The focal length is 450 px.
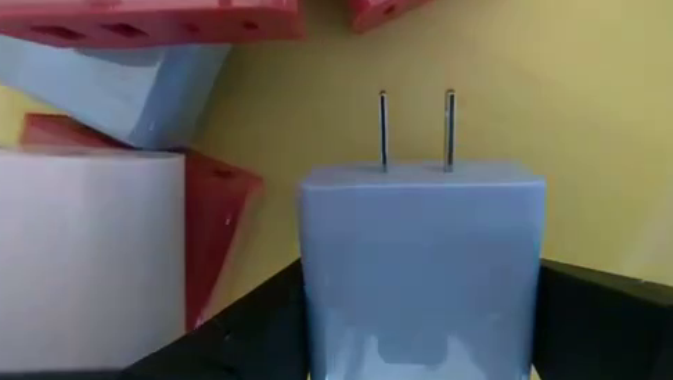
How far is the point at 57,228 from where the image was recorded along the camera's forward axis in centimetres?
6.6

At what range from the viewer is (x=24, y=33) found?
68 millimetres

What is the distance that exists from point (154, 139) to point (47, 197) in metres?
0.029

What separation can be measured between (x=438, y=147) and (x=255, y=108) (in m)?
0.048

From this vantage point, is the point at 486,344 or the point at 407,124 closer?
the point at 486,344

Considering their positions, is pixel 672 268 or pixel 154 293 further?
pixel 672 268

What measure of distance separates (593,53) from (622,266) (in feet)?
0.198

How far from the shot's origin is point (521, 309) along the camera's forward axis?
0.080m

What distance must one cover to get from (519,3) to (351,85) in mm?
48

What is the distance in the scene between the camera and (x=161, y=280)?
76mm

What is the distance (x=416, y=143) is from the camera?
11.8 centimetres

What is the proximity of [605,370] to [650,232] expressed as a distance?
0.074 meters

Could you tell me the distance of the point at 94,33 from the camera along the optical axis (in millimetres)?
71

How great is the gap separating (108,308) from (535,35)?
0.112 m

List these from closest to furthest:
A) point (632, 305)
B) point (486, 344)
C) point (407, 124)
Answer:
point (632, 305) → point (486, 344) → point (407, 124)

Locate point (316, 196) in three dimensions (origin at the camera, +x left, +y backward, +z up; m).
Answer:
(0.003, -0.080, -0.001)

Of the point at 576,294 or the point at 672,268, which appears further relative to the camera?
the point at 672,268

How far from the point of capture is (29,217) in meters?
0.066

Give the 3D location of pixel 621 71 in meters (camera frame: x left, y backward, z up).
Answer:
(-0.076, -0.114, 0.032)

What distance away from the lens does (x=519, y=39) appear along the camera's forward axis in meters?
0.114

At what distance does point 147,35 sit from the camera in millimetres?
74

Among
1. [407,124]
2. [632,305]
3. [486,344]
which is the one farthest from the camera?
[407,124]

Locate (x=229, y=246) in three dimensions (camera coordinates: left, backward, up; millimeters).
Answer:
(23, -98, -12)
